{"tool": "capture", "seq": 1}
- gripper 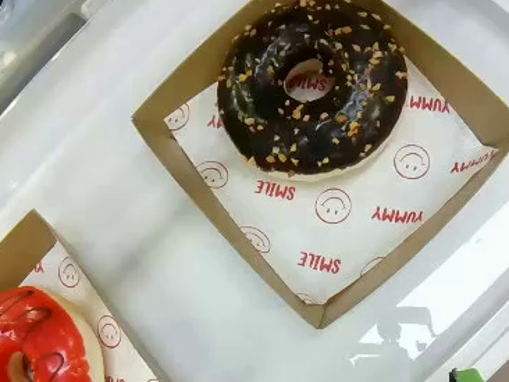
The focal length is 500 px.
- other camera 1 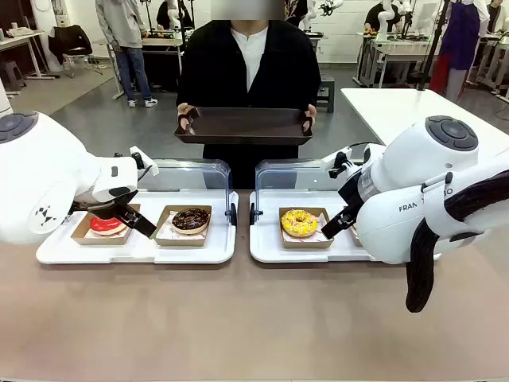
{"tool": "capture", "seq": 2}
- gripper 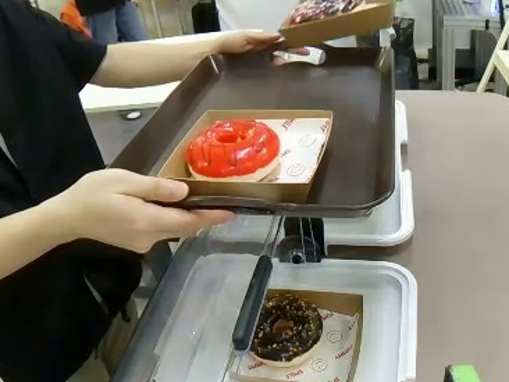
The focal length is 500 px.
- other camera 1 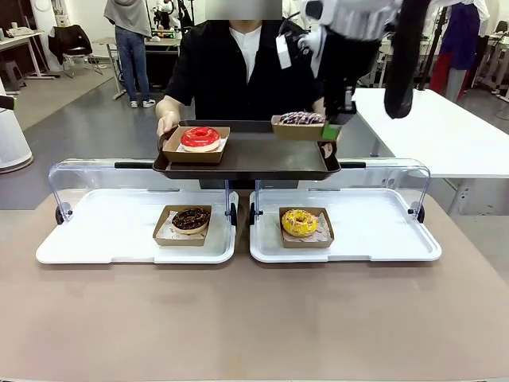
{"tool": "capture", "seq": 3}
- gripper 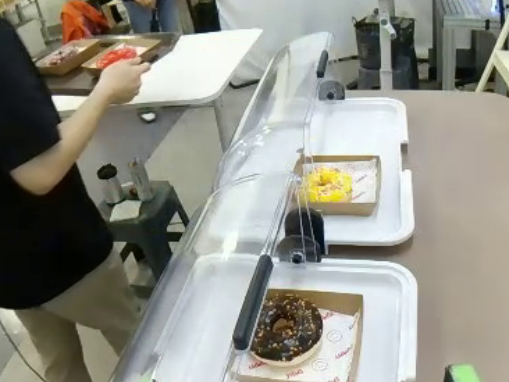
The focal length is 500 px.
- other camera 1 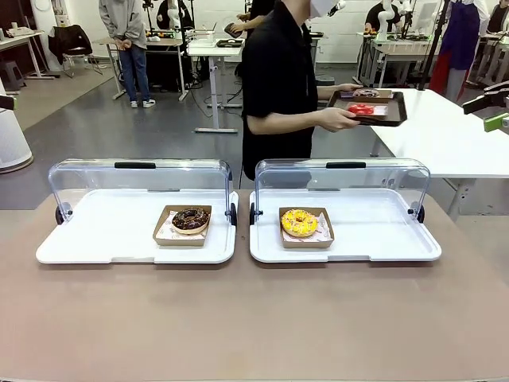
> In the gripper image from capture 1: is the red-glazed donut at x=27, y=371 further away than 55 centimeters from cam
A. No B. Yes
A.
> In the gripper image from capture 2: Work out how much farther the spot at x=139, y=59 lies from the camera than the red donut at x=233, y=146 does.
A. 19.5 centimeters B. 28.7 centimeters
B.
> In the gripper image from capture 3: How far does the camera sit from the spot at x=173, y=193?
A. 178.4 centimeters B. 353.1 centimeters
A.
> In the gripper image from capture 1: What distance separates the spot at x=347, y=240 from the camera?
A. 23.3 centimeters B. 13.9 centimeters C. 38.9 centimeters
A.
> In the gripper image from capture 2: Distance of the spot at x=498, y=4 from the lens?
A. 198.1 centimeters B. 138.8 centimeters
A.
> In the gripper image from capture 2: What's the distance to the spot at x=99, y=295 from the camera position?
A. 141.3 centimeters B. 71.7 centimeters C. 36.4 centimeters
B.
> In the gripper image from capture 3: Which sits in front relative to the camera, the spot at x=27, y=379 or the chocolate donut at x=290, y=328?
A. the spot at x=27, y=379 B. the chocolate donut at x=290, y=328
B.
